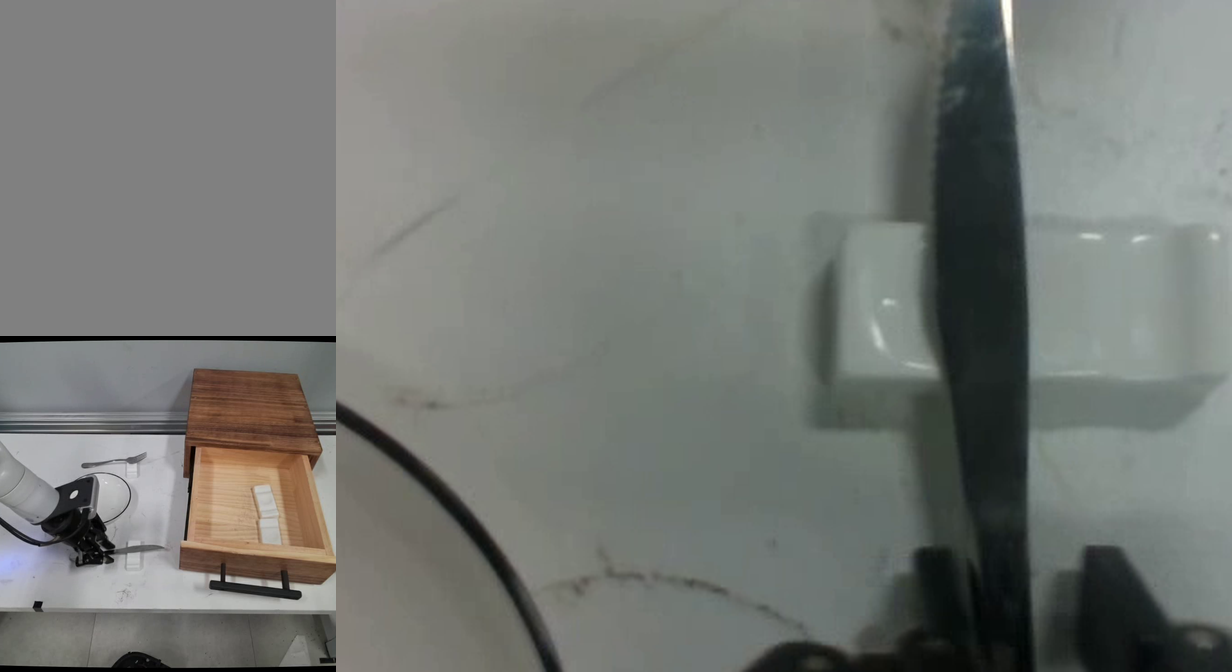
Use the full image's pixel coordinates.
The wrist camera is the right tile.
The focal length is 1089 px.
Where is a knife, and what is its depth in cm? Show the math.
Position in the image: (981, 306)
Edges: (938, 348), (1028, 345)
Apparent span = √((1028 - 938)² + (348 - 345)²) = 90 px
True span ≈ 1.6 cm
Depth = focal length × true span / apparent span = 1089 × 1.6 / 90 = 19.4 cm
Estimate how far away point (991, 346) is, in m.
0.194
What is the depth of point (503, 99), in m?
0.228
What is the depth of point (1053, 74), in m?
0.229
